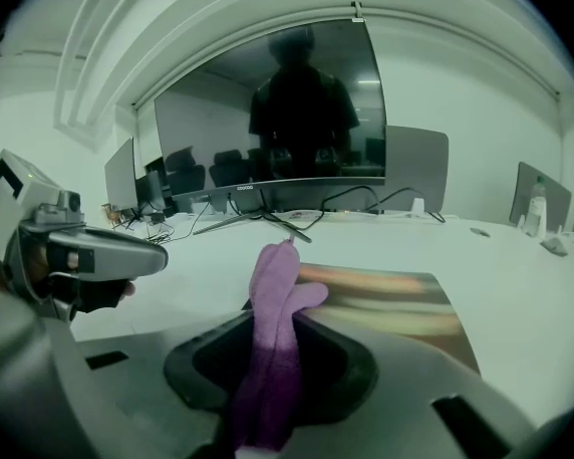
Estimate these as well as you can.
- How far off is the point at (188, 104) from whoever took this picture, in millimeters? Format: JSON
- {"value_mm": 292}
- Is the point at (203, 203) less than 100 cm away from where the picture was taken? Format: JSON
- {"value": true}
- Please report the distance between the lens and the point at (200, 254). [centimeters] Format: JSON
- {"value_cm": 28.3}
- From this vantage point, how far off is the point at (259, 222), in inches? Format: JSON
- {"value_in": 17.2}
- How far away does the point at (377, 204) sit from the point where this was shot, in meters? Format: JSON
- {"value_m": 0.414}
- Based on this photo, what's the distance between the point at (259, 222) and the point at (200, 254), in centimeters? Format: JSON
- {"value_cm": 19.7}
